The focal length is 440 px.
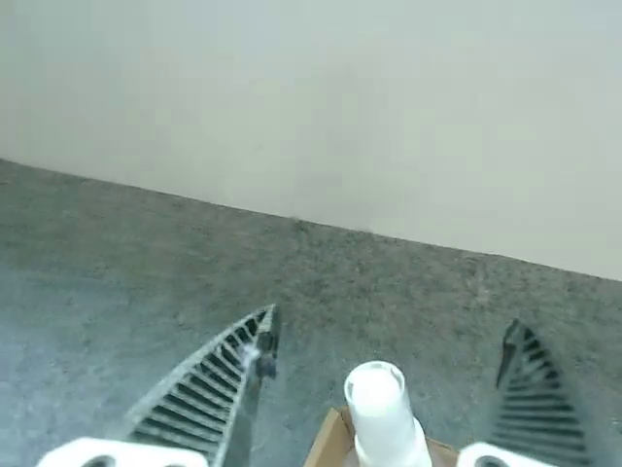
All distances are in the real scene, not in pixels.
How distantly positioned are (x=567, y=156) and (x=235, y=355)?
22.9 centimetres

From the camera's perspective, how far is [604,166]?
0.246m

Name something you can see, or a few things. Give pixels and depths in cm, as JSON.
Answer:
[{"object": "capped bottle", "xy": [376, 398], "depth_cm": 12.3}]

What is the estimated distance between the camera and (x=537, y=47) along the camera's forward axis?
0.704 feet

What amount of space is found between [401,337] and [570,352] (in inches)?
3.99

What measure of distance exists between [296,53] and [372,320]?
18.0cm

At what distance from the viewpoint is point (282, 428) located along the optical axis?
262 millimetres

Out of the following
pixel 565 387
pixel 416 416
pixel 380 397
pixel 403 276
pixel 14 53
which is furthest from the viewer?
pixel 14 53

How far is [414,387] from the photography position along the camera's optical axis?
26.8cm

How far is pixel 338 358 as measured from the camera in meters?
0.287

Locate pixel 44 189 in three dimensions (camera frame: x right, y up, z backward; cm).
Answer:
(-28.4, 4.6, -45.0)

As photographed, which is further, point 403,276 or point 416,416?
point 403,276

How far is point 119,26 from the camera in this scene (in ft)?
0.994

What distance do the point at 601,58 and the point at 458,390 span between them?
19.2cm

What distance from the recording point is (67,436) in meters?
0.275

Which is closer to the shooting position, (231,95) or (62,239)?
(231,95)

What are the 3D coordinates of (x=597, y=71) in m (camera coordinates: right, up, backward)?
(0.133, 0.079, -0.213)

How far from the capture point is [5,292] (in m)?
0.363
